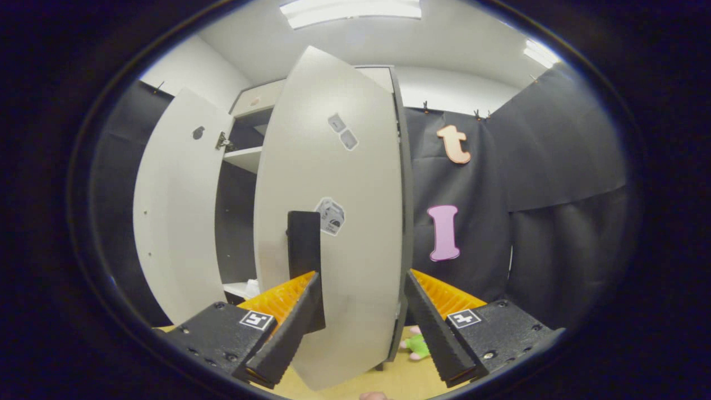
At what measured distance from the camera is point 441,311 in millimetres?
76

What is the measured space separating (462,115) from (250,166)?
133.1cm

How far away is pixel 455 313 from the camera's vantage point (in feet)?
0.211

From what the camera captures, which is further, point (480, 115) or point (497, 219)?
point (480, 115)

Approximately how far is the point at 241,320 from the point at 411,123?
1237 mm

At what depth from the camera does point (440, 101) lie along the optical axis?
1.064 m

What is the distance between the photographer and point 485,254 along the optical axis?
0.735 metres

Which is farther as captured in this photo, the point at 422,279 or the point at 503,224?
the point at 503,224

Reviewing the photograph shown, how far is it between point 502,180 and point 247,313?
119.2cm

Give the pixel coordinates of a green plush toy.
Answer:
(416,345)

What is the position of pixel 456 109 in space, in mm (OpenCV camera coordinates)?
(748, -774, 1024)

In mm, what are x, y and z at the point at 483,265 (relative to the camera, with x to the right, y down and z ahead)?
(693, 394, 725)

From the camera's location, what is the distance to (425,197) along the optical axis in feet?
2.795

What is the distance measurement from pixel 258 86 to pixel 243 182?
410 mm

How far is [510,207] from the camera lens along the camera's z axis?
2.361 ft

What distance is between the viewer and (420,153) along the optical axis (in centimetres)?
93.9

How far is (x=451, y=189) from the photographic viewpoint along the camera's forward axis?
0.836 m

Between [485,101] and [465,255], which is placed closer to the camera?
[465,255]
